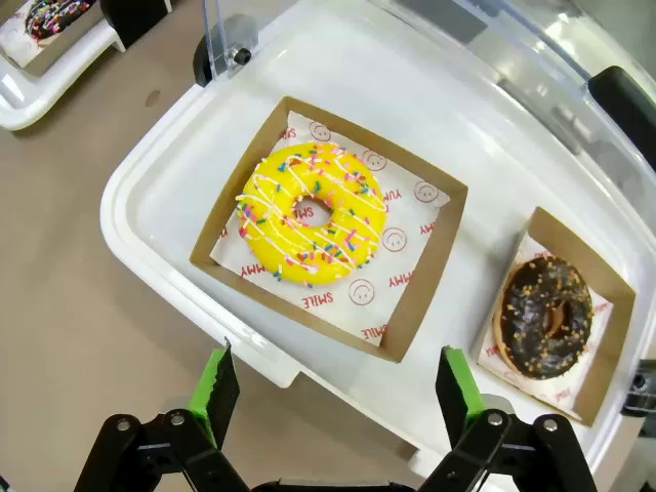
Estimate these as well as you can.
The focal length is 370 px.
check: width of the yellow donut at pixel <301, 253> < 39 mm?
no
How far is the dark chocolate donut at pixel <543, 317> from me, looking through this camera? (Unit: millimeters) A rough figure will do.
Looking through the camera, the dark chocolate donut at pixel <543, 317> is about 230 mm away.
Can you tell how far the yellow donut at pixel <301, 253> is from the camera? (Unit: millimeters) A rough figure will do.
Relative to the camera, the yellow donut at pixel <301, 253> sits at a depth of 214 mm.
